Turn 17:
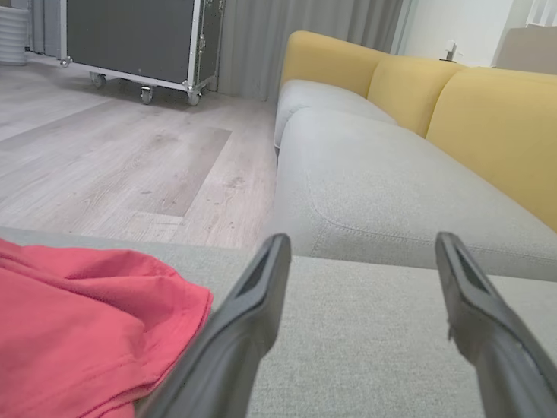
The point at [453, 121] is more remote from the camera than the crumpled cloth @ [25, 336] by one hundred fourteen centimetres.
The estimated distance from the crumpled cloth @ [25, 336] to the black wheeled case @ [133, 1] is two hundred forty-five centimetres.
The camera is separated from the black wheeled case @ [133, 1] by two hundred twenty-two centimetres.
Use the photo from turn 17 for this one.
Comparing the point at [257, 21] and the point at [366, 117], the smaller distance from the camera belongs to the point at [366, 117].
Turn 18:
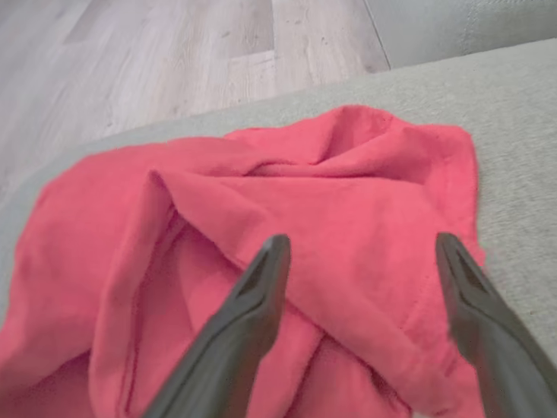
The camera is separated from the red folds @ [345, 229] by fourteen centimetres.
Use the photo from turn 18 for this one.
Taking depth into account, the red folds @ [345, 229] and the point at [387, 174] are six centimetres apart.
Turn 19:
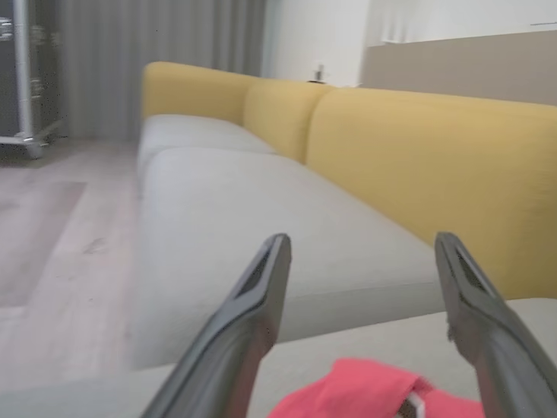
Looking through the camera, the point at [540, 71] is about eighty-eight centimetres away.
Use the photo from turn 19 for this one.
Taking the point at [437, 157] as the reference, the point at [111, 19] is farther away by two hundred twenty-one centimetres.
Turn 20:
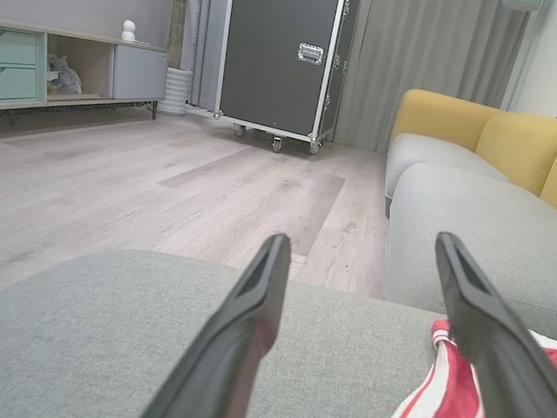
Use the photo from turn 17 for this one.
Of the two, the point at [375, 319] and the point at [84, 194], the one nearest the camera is the point at [375, 319].
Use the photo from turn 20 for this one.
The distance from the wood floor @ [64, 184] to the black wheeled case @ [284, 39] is one hundred fifty-five centimetres.
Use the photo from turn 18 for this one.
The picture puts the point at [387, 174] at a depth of eighteen centimetres.
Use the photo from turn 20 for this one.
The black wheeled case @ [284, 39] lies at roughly two hundred forty centimetres from the camera.
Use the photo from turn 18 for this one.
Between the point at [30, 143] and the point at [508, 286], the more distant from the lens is the point at [30, 143].
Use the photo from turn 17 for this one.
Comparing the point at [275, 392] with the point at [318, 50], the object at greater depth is the point at [318, 50].
